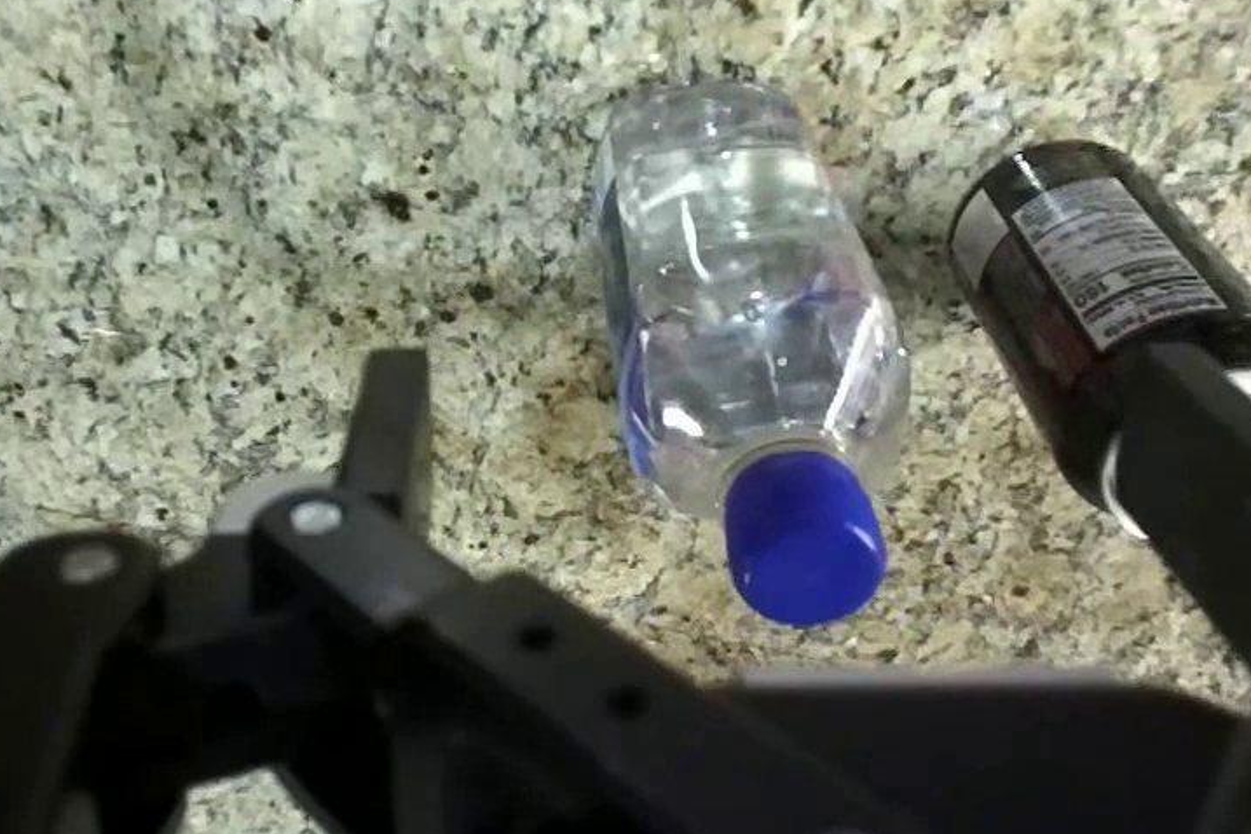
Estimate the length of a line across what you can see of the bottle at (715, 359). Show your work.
Actual size ≈ 6.2 cm
Edge pixels: (615, 373), (900, 336)
Size in the image = sqrt((900 - 615)^2 + (373 - 336)^2) = 287 px
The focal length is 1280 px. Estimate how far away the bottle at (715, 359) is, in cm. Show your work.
Distance from the camera = focal length * actual size / size in the image = 1280 * 6.2 / 287 = 27.7 cm
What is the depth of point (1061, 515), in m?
0.48
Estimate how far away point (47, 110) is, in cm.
39.0
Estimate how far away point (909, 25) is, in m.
0.38
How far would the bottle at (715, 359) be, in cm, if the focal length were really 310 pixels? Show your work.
Distance from the camera = focal length * actual size / size in the image = 310 * 6.2 / 287 = 6.7 cm
